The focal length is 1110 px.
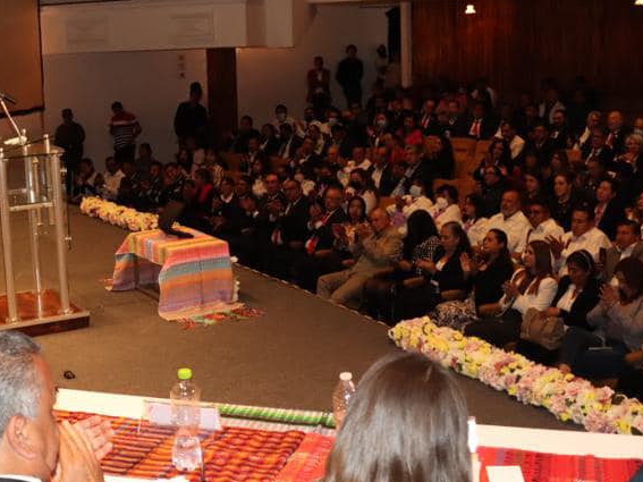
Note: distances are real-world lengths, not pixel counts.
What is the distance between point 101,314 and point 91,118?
28.8ft

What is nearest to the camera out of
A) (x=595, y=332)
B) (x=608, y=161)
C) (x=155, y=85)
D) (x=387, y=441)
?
(x=387, y=441)

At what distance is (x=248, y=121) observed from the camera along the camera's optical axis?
43.6ft

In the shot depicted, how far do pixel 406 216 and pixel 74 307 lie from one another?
2.97m

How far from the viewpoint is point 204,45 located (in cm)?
1293

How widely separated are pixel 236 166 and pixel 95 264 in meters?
4.35

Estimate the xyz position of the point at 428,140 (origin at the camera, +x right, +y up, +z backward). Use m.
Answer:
(0.97, 0.93, -10.28)

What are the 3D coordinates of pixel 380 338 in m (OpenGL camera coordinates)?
(0.33, -0.55, -6.36)

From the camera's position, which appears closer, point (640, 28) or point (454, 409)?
point (454, 409)

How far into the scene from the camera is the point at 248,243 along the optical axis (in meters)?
9.25

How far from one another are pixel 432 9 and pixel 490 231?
781 cm

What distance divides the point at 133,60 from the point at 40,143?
31.8 feet

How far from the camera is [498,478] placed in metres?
3.03

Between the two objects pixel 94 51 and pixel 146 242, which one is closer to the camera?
pixel 146 242

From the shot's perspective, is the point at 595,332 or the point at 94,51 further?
the point at 94,51

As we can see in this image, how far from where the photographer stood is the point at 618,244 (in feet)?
22.7

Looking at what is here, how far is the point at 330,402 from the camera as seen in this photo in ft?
17.7

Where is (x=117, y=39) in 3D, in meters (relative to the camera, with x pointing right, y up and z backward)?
(-2.54, 2.51, -13.68)

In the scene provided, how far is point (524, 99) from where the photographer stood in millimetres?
11551

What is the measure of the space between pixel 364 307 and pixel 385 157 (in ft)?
9.41

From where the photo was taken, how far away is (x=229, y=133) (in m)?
13.9

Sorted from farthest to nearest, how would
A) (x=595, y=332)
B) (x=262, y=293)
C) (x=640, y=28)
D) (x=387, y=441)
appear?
(x=640, y=28), (x=262, y=293), (x=595, y=332), (x=387, y=441)

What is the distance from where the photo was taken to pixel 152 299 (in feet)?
23.5
